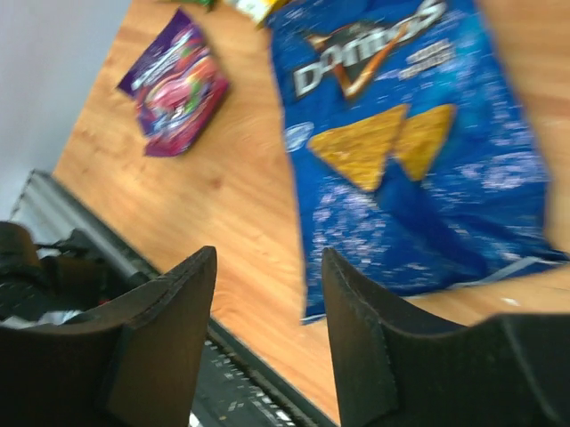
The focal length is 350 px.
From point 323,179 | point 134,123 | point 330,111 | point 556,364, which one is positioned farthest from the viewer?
point 134,123

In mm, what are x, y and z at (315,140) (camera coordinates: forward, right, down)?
(267, 26, -54)

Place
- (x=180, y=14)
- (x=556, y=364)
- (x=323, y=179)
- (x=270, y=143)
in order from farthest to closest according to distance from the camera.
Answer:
(x=180, y=14) > (x=270, y=143) > (x=323, y=179) > (x=556, y=364)

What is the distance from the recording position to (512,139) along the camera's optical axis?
0.706 ft

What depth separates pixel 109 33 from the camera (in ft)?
1.93

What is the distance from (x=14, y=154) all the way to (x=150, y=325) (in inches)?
26.00

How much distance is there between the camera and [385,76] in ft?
0.88

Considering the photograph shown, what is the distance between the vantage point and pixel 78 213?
49.5 cm

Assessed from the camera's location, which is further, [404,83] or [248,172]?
[248,172]

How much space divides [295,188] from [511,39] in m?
0.19

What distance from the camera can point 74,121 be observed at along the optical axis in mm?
617

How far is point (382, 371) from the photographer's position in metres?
0.06

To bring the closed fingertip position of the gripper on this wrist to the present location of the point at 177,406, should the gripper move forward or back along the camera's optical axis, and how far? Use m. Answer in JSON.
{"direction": "back", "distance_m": 0.055}

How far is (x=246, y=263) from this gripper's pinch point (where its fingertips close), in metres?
0.18

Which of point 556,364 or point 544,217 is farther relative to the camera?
point 544,217

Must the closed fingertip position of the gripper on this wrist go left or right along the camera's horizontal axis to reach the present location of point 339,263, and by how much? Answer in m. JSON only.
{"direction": "right", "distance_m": 0.026}

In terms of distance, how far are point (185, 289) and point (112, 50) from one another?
58.5 cm

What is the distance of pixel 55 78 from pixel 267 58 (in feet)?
1.35

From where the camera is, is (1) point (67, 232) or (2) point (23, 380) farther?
(1) point (67, 232)

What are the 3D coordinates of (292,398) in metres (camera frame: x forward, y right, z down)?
(0.276, 0.008, 0.150)

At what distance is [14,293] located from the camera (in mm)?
312

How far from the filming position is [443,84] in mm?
243

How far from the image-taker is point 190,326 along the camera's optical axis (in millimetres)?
105

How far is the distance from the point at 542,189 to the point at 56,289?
425 millimetres

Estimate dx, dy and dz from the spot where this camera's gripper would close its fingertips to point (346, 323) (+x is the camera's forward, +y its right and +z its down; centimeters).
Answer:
(-5.6, 2.3, 1.1)

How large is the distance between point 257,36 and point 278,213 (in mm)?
210

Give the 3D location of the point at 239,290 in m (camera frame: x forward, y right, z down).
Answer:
(0.323, -0.040, 0.074)
